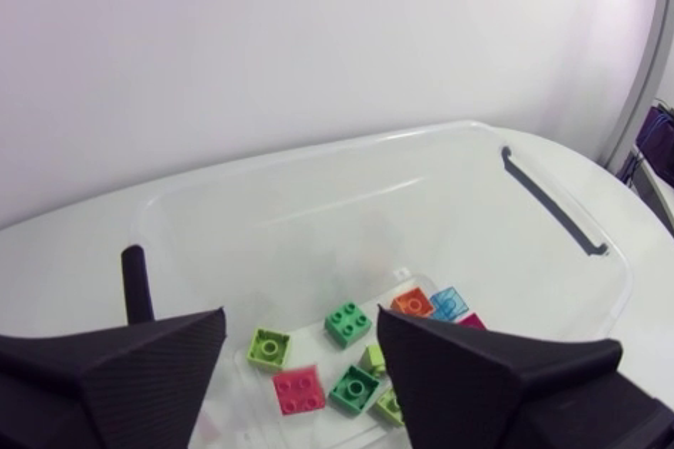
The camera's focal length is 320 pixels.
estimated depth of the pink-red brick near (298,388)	24 centimeters.
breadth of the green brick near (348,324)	4 centimeters.
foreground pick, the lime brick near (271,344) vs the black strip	The black strip.
